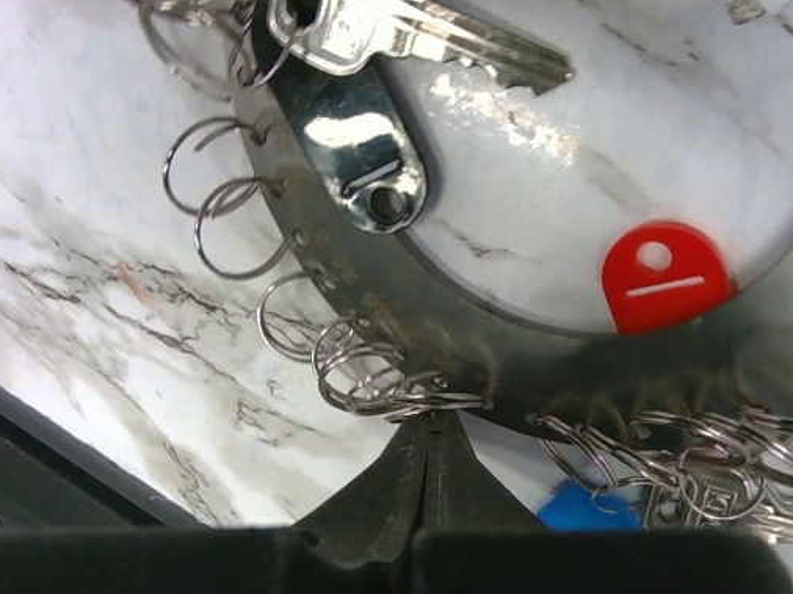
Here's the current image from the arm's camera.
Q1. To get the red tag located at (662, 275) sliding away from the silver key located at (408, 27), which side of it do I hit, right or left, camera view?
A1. Left

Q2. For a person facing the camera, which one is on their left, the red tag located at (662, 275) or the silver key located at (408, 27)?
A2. The red tag

